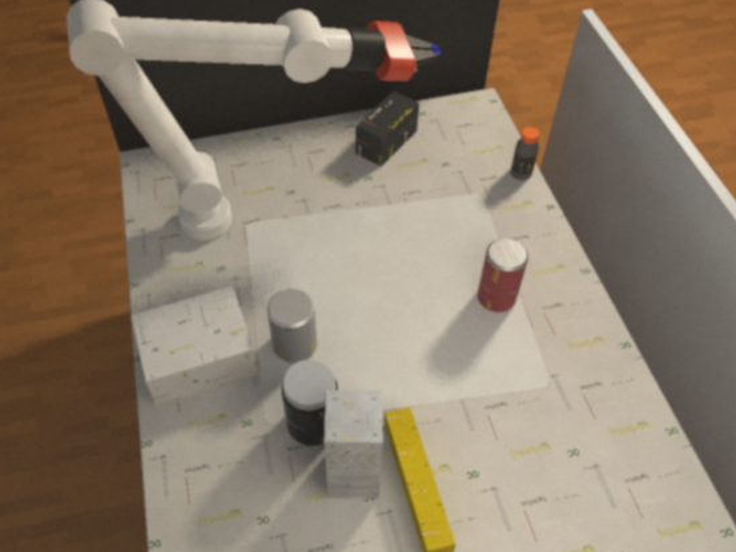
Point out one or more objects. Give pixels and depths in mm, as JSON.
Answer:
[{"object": "box", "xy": [418, 484], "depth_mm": 1072}, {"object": "can", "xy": [502, 274], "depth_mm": 1216}]

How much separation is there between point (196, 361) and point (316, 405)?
216 millimetres

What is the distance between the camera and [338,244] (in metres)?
1.388

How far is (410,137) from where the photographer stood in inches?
61.37

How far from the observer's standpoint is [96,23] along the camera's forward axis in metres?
1.019

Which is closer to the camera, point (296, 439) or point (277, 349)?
point (296, 439)

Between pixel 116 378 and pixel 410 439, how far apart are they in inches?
41.98

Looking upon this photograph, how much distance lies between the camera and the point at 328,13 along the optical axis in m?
1.480

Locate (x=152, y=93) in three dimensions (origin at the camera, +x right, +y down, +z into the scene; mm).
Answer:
(-330, -279, 1149)

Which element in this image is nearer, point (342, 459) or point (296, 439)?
point (342, 459)

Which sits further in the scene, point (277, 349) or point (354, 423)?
point (277, 349)

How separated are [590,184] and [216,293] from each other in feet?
2.897

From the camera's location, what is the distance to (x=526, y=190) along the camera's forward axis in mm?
1473

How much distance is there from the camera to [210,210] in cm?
136.3

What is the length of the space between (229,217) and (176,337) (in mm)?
307

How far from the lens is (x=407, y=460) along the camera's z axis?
1.093m

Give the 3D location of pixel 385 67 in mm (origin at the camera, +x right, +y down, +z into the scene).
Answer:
(26, -326, 1195)

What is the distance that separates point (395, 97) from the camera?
1.521 metres
